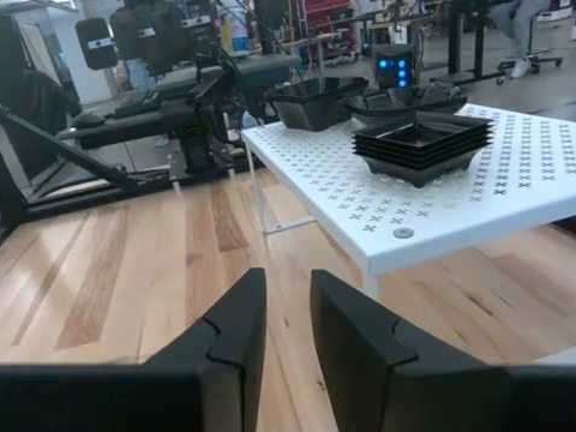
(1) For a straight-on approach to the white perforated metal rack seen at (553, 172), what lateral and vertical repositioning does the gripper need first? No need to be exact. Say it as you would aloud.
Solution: Right one hundred sixty-eight millimetres, then up two millimetres.
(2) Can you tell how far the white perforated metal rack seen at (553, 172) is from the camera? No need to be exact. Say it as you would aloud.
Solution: Two hundred twenty-seven millimetres.
